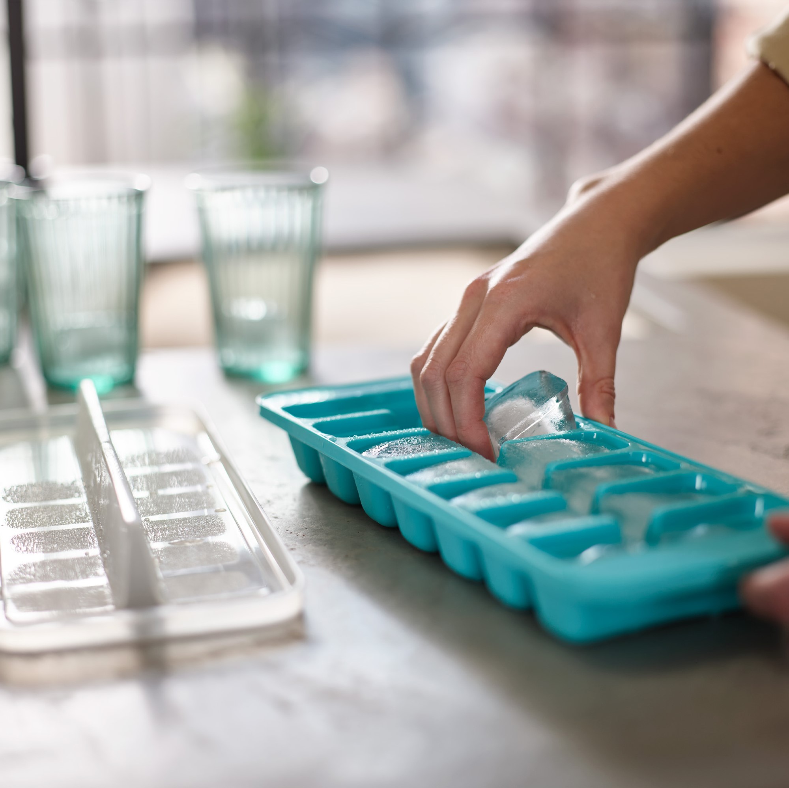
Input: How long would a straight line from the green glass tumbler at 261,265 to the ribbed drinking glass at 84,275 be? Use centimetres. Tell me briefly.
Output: Close to 10.1 cm.
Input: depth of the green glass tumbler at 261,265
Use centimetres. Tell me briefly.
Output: Depth: 84.8 cm.
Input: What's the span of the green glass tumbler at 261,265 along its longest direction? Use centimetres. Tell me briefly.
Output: Maybe 12.4 cm.
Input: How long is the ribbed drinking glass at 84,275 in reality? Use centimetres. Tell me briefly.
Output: close to 12.2 cm
